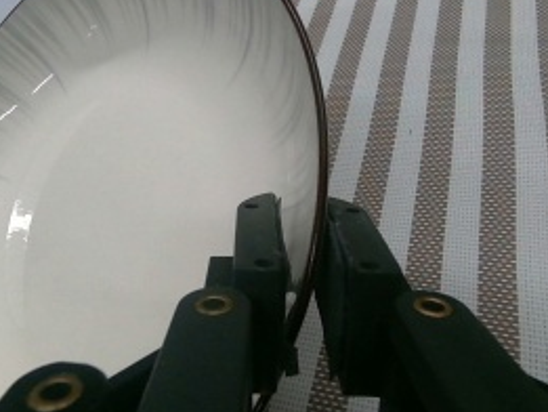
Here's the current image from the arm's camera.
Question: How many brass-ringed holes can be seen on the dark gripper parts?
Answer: Three

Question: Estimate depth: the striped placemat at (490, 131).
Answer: About 17.9 cm.

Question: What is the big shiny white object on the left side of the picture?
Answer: A plate with a dark rim

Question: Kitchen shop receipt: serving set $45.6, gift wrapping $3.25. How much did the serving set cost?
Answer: The serving set cost $45.6.

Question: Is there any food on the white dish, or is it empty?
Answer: It's empty

